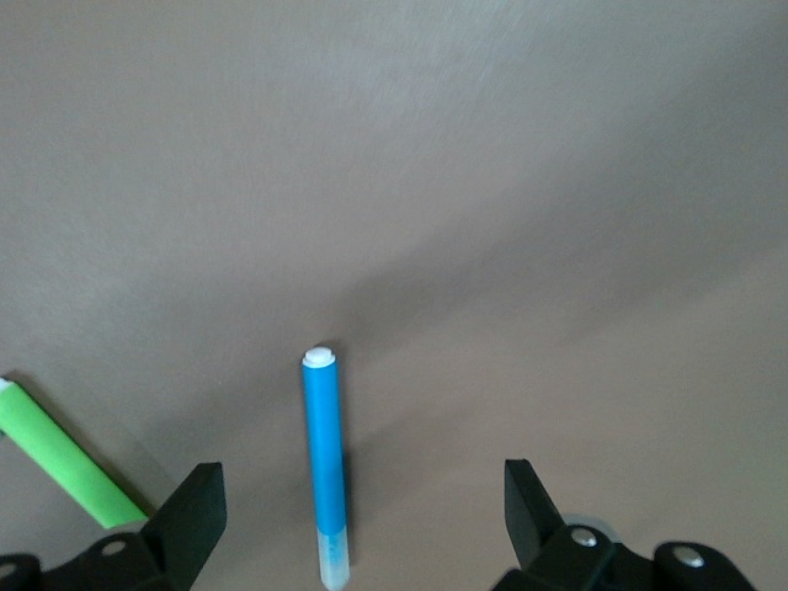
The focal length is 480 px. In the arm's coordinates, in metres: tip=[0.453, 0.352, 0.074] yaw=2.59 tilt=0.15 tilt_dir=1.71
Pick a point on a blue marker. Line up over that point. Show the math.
Blue marker: at (321, 381)
Spot straight below the gripper: (359, 382)
Gap right in the image ≈ -0.018 m
Gap up in the image ≈ 0.008 m
Image right, in the arm's axes = (cos(yaw), sin(yaw)) = (cos(2.59), sin(2.59)) = (-0.852, 0.524)
Image up, in the arm's axes = (-sin(yaw), cos(yaw)) = (-0.524, -0.852)
Move = gap right · image right + gap up · image up = -0.018 · (-0.852, 0.524) + 0.008 · (-0.524, -0.852) = (0.011, -0.016) m
Goal = tip + move = (0.453, 0.352) + (0.011, -0.016) = (0.464, 0.336) m
Distance to move = √(0.011² + (-0.016)²) = 0.019 m
Already lined up (within 0.02 m)? 0.019 < 0.02, so yes
